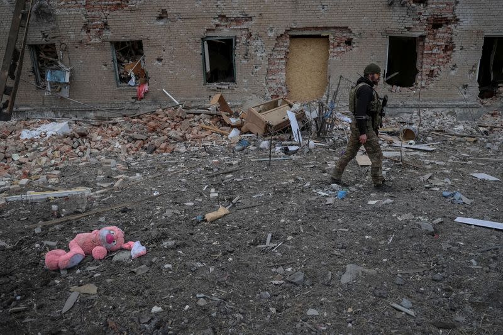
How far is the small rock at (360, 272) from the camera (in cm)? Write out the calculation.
Opposite edges: (340, 281), (376, 270)
Physical size ≈ 37.1 cm
Size in the image = √((376 − 340)² + (281 − 270)²) = 38 px
Focal length ≈ 340 px
Distance from the camera = focal length × physical size / size in the image = 340 × 37.1 / 38 = 331.9 cm
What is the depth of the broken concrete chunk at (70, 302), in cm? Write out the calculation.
Opposite edges: (77, 291), (62, 314)
Physical size ≈ 24.8 cm
Size in the image = √((77 − 62)² + (314 − 291)²) = 27 px
Distance from the camera = focal length × physical size / size in the image = 340 × 24.8 / 27 = 312.3 cm
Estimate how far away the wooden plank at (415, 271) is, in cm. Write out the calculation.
Opposite edges: (395, 273), (429, 269)
Physical size ≈ 33.4 cm
Size in the image = √((429 − 395)² + (273 − 269)²) = 34 px
Distance from the camera = focal length × physical size / size in the image = 340 × 33.4 / 34 = 334.0 cm
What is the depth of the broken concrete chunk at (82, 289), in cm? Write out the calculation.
Opposite edges: (71, 287), (97, 289)
Physical size ≈ 25.3 cm
Size in the image = √((97 − 71)² + (289 − 287)²) = 26 px
Distance from the camera = focal length × physical size / size in the image = 340 × 25.3 / 26 = 330.8 cm
